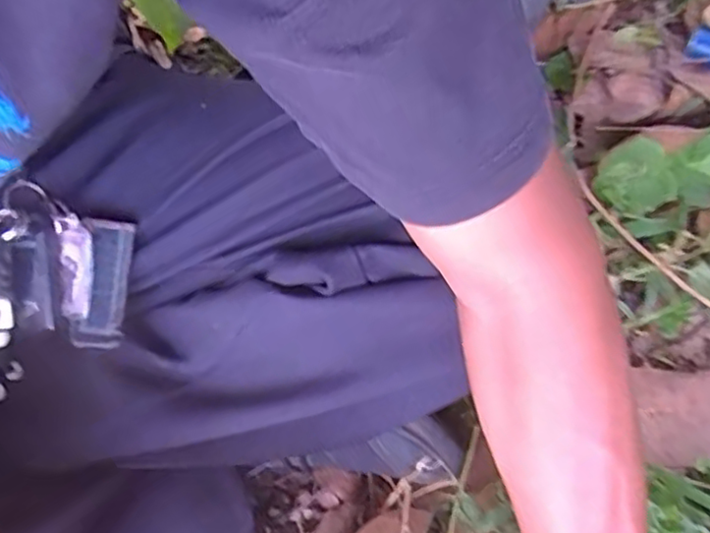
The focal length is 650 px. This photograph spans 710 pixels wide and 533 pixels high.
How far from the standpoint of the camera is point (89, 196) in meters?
0.403

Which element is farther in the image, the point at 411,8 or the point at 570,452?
the point at 570,452

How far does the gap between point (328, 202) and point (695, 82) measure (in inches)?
14.04

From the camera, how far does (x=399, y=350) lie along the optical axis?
361 millimetres

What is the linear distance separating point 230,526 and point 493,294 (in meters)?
0.280

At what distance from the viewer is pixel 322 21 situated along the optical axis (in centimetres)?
21.8

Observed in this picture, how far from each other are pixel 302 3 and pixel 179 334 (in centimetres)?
22.3

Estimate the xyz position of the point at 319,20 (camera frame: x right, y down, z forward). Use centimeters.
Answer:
(-1.1, -7.6, 21.8)

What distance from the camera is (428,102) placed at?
0.225 metres

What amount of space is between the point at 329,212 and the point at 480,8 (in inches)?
6.62

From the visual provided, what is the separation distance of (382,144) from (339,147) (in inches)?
0.90

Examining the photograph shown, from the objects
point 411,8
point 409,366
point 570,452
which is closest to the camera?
point 411,8

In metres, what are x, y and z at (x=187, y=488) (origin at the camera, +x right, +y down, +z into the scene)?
(-0.117, 0.155, 0.438)

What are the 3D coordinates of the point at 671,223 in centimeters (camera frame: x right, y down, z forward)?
(23.5, -3.0, 48.2)

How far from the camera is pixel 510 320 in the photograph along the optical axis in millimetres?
277

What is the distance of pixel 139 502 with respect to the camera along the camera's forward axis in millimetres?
426

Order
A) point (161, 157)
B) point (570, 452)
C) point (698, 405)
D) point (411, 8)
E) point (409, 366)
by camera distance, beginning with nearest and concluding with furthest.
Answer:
1. point (411, 8)
2. point (570, 452)
3. point (409, 366)
4. point (161, 157)
5. point (698, 405)

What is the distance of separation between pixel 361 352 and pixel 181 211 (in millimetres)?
137

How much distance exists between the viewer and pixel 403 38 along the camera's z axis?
215mm

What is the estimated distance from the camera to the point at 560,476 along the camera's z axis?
0.921 feet

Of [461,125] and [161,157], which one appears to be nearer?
[461,125]

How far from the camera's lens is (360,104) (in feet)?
0.770
